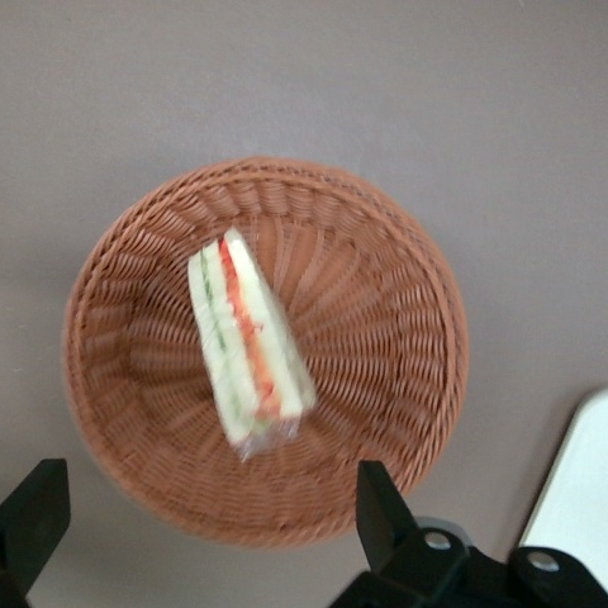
Prompt: How wide is the sandwich, so I know how far to open the claw?
Response: Around 6 cm

Prompt: Tell me: the cream-beige rectangular tray or the sandwich, which is nearer the camera?
Response: The sandwich

